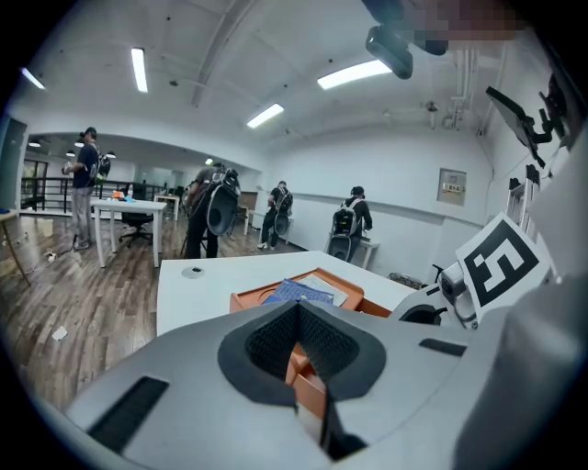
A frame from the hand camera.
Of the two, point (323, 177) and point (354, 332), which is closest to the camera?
Point (354, 332) is closer to the camera.
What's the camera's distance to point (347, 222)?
The depth is 1.9 m.
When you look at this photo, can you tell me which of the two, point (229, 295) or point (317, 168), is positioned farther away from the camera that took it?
It's point (317, 168).
